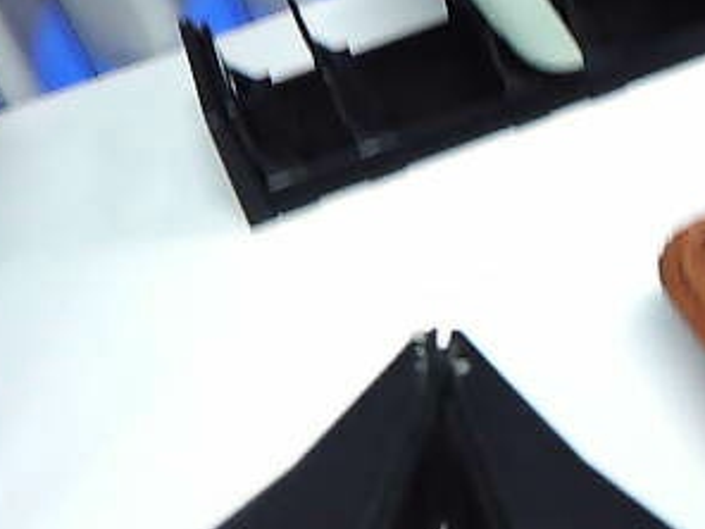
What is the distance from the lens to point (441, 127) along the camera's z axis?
616mm

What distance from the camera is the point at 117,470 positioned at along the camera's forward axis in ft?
1.703

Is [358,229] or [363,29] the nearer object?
[358,229]

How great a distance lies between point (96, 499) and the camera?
511 millimetres

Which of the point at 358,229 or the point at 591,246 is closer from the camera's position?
the point at 591,246

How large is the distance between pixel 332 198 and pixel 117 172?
15.5 cm

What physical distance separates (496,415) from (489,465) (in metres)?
0.011

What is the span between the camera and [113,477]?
1.694 ft

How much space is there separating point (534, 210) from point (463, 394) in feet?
1.541

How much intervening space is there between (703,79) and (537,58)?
10.7 cm

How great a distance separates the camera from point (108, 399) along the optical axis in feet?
1.818

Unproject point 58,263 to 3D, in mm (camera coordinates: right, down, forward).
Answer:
(-168, -2, 640)

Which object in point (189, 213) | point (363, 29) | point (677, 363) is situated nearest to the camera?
point (677, 363)

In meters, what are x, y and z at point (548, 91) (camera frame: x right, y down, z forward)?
(0.114, -0.100, 0.616)

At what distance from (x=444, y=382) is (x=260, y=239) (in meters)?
0.501

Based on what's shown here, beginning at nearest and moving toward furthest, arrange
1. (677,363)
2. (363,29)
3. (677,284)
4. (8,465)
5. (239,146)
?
(677,284), (677,363), (8,465), (239,146), (363,29)

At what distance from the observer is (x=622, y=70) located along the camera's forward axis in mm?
620

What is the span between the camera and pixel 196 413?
0.531 m

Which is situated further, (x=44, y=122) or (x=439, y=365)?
(x=44, y=122)

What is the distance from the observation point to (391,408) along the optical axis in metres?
0.109

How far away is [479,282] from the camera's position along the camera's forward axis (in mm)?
544

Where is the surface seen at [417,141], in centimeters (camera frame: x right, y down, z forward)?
(3.7, -7.0, 61.6)

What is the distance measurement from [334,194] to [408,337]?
123 mm
